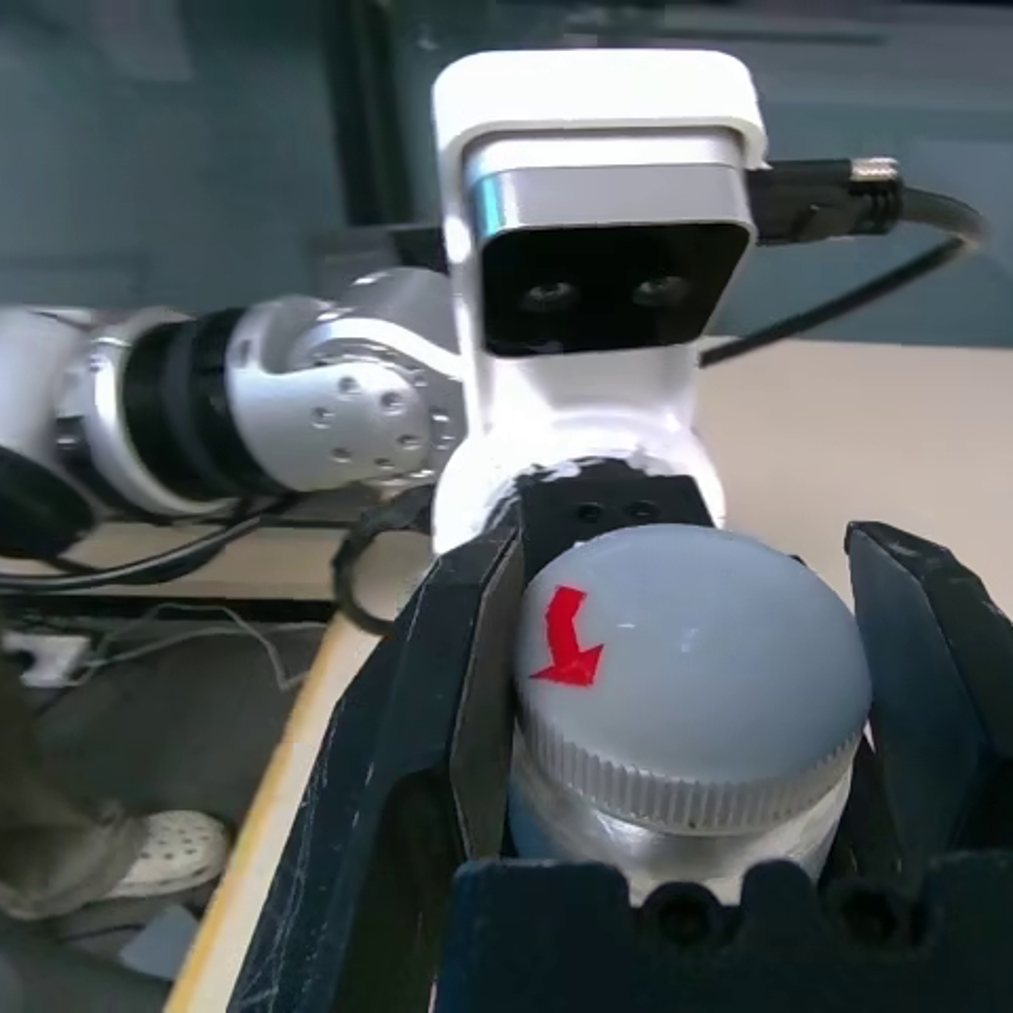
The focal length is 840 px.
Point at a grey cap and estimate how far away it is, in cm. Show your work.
Location: (695, 680)
Endpoints: (518, 650), (867, 708)
Span in pixels = √((867 − 518)² + (708 − 650)²) = 354 px
True span ≈ 4.7 cm
Distance from the camera = focal length × true span ÷ span in pixels = 840 × 4.7 ÷ 354 = 11.2 cm
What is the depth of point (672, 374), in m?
0.19
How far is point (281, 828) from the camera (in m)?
0.29
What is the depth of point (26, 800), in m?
0.91
